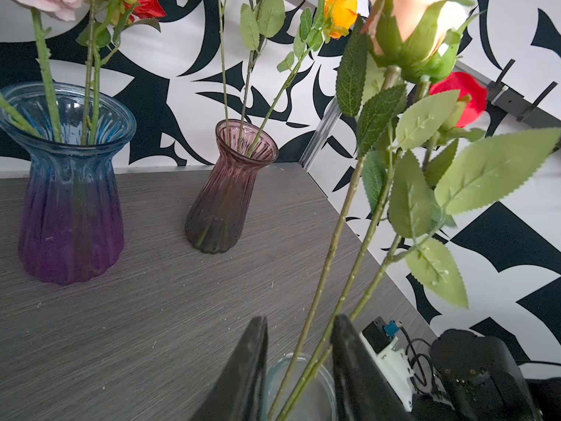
left or right: which way does the blue-purple vase near (73,192) go to reach the dark brownish vase near (225,192)?
Options: left | right
right
The dark brownish vase near (225,192) stays put; to reach it, must the blue-purple vase near (73,192) move farther from the camera or closer to it?
Options: farther | closer
farther
